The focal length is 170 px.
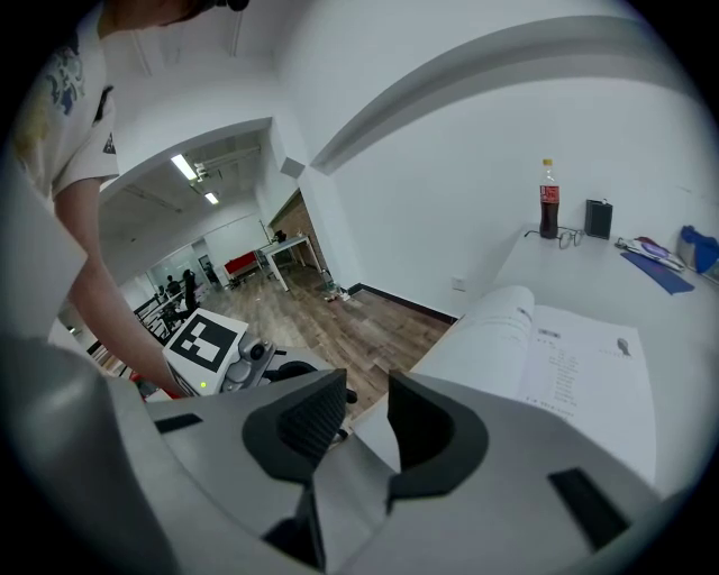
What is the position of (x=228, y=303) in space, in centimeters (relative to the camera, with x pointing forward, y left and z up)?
(334.1, 309.7, -34.9)

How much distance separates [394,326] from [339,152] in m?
1.55

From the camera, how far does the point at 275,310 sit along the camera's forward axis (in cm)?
230.7

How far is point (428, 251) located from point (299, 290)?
2218mm

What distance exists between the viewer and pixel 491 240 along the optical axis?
0.70 metres

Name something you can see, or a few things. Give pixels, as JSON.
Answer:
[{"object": "book", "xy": [573, 361]}]

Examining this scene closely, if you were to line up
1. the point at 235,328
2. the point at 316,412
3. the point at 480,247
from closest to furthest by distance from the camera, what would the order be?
1. the point at 316,412
2. the point at 235,328
3. the point at 480,247

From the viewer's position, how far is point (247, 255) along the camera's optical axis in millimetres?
5289

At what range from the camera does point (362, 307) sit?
1.77 metres

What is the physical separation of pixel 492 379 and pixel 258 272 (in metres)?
6.22

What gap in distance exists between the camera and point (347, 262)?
6.255ft

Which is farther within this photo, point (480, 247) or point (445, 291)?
point (445, 291)

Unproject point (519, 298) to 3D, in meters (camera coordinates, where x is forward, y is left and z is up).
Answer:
(0.177, -0.208, -0.012)

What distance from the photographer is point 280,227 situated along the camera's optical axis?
4316 millimetres

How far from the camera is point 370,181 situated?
1151mm

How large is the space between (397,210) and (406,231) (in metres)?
0.16

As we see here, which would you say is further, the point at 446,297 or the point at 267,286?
the point at 267,286

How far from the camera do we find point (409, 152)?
797 mm
